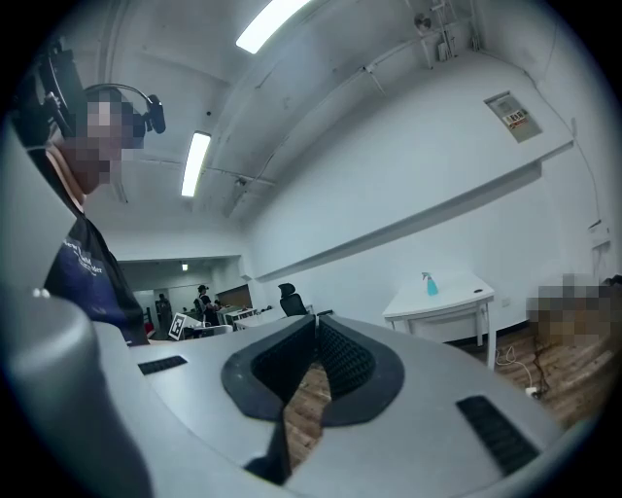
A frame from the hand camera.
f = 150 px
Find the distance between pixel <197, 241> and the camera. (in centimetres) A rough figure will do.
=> 262 cm
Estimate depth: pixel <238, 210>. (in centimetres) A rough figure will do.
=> 311 cm
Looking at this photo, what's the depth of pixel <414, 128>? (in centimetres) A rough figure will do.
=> 107 cm
